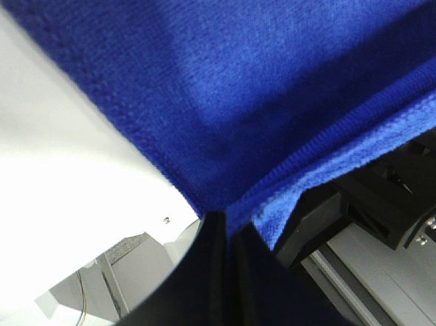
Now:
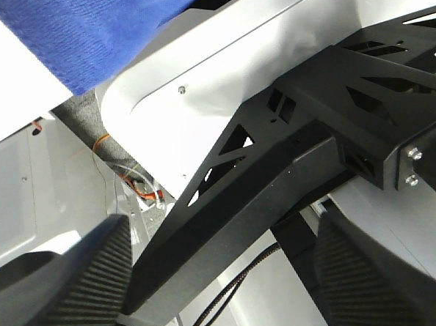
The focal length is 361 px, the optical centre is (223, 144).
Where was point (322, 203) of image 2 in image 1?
[319, 248]
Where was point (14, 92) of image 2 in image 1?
[70, 250]
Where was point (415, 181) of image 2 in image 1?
[425, 241]
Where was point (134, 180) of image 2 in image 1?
hidden
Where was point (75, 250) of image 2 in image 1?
on the gripper
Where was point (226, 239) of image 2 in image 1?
hidden
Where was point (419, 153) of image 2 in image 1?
out of view
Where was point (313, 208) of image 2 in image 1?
[311, 255]
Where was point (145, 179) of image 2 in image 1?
hidden
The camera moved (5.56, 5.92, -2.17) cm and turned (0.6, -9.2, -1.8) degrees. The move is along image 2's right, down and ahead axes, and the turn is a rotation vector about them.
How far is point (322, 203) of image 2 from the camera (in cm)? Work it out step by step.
In image 1: (319, 248)
Lens distortion: small
Without the rotation = (319, 248) rotated by (-0.6, 9.2, 1.8) degrees = (381, 262)
Parallax in x = 381 - 322 = 59 px
Pixels from centre = 381 - 223 = 158 px
Depth = (focal length · move right - pixels from centre · move ahead) / parallax = (361 · 5.56 - 158 · (-2.17)) / 59 = (2007.16 - (-342.86)) / 59 = 2350.02 / 59 = 39.8 cm
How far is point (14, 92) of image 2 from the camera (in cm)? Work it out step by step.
In image 1: (70, 250)
Lens distortion: small
Without the rotation = (70, 250) rotated by (-0.6, 9.2, 1.8) degrees = (131, 245)
Parallax in y = 245 - 92 = 153 px
Pixels from centre = 245 - 144 = 101 px
Depth = (focal length · move down - pixels from centre · move ahead) / parallax = (361 · 5.92 - 101 · (-2.17)) / 153 = (2137.12 - (-219.17)) / 153 = 2356.29 / 153 = 15.4 cm
